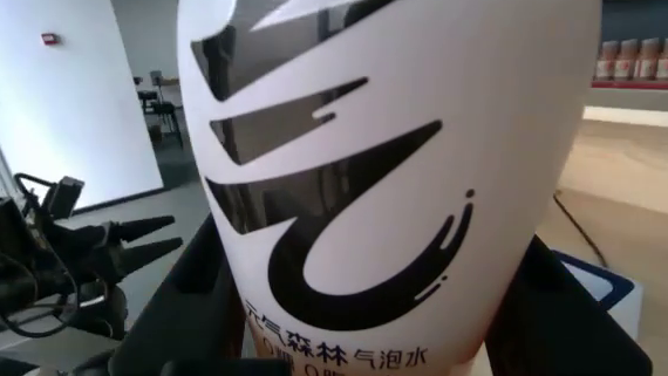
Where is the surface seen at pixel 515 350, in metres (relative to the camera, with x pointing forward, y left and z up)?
(0.077, -0.036, -0.033)

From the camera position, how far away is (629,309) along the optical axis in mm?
341

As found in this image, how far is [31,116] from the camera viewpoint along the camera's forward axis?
3.017 meters

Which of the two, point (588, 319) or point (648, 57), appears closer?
point (588, 319)

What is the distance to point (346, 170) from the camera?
0.184 feet

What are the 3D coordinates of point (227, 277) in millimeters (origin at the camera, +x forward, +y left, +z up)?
(83, 23, -19)

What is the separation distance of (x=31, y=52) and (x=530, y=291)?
12.627 ft

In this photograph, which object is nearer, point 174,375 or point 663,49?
point 174,375

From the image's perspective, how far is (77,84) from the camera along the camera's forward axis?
10.106ft

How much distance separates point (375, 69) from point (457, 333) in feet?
0.178

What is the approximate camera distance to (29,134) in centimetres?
303.9

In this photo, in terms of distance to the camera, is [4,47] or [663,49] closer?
[663,49]

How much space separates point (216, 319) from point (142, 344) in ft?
0.043

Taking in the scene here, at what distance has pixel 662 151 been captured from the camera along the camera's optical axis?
22.15 inches

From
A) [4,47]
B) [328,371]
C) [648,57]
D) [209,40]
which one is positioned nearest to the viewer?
[209,40]

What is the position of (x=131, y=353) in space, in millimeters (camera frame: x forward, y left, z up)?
(65, 35, -29)

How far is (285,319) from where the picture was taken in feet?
0.240

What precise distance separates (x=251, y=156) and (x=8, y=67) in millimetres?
3864

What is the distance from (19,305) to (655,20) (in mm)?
2568

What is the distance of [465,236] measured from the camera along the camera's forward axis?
63 mm

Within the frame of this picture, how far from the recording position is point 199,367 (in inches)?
2.42

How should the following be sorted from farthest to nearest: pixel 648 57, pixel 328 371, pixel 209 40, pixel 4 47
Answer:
pixel 4 47, pixel 648 57, pixel 328 371, pixel 209 40

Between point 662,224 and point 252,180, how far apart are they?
69.1cm
